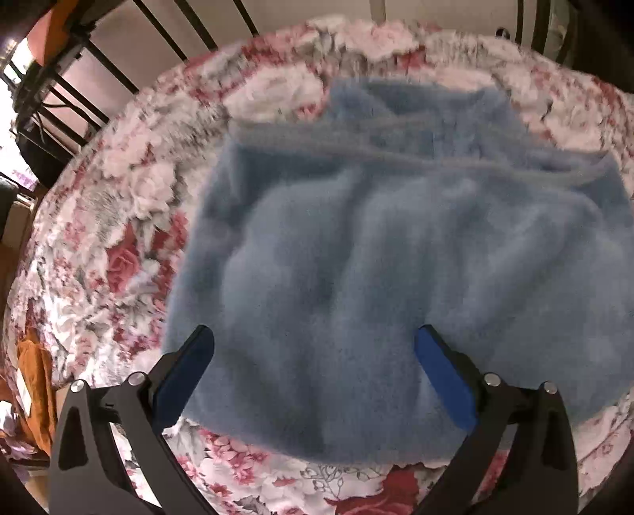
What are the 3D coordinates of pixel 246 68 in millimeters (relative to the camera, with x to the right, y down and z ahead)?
(-76, -217, 203)

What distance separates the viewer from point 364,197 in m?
0.13

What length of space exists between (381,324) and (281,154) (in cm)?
11.1

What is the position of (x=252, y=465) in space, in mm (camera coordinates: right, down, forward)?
(-42, 141, 119)

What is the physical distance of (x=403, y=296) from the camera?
0.378 ft

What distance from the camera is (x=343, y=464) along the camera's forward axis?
0.10 meters

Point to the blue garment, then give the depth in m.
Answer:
(396, 246), 0.121 m

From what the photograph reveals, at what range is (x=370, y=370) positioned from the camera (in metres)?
0.11

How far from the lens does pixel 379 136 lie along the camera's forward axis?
14.0 cm

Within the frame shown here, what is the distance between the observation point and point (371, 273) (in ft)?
0.40

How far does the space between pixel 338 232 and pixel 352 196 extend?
0.92 inches

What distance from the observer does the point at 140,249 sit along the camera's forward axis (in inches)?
7.57

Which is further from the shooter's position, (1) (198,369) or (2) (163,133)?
(2) (163,133)

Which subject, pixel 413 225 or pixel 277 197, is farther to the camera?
pixel 277 197

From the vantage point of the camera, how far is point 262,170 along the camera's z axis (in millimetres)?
141

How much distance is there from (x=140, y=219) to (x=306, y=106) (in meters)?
0.19

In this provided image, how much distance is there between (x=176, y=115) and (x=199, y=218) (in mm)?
171

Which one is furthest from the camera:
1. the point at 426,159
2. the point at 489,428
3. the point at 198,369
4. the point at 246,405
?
the point at 426,159
